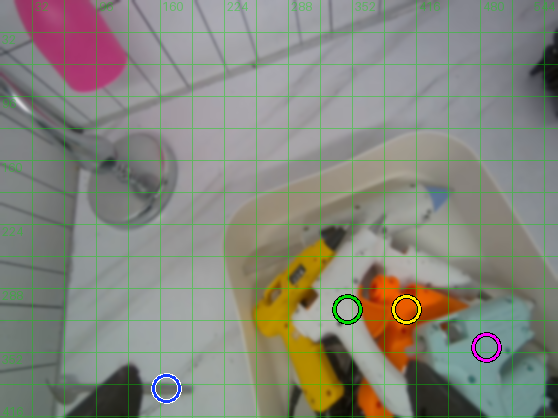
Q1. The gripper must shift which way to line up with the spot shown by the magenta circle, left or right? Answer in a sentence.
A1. The spot shown by the magenta circle is positioned to the gripper's right.

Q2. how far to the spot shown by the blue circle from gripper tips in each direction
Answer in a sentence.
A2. The arm brings its fingertips to the spot shown by the blue circle by translating the gripper 0.115 m left, 0.225 m down and 0.142 m forward.

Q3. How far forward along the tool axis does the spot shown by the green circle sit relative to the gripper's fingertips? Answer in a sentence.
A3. Counting only the direction the gripper points, the spot shown by the green circle is ahead of the jaw tips by 0.098 m.

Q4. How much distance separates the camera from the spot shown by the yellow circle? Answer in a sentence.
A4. The camera's distance to the spot shown by the yellow circle comes out to 0.227 m.

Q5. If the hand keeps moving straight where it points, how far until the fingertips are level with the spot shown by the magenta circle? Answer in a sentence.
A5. For the fingertips to be even with the spot shown by the magenta circle, the arm must advance 0.076 m.

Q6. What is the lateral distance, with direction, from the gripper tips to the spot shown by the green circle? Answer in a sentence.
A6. The left-right offset of the spot shown by the green circle with respect to the end effector is 0.065 m right.

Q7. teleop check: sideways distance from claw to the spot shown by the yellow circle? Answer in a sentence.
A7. To line the gripper up with the spot shown by the yellow circle, it needs to move 0.118 m right.

